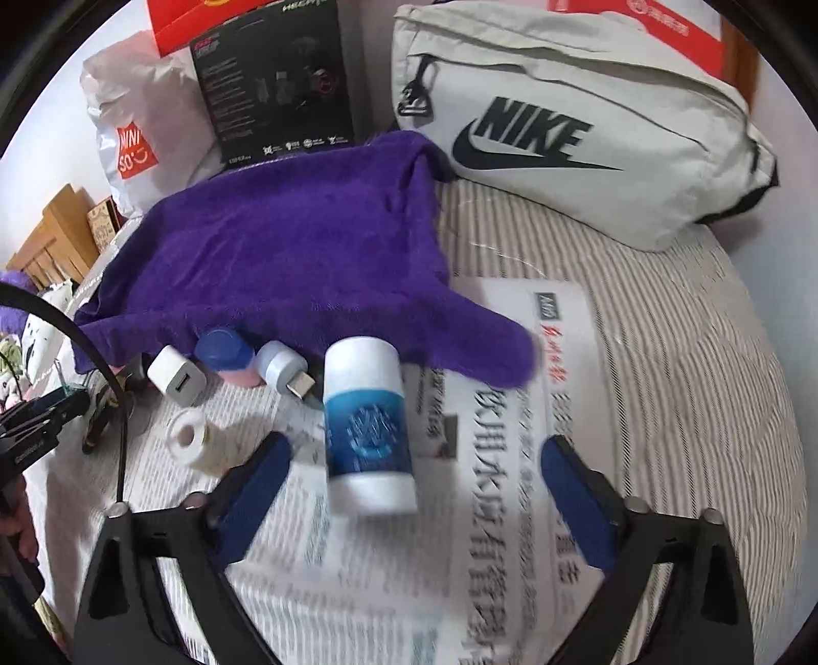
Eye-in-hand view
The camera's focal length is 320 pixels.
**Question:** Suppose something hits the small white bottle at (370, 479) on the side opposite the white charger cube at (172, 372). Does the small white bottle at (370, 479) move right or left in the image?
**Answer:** left

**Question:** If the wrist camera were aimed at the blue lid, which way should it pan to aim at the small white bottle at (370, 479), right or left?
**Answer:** right

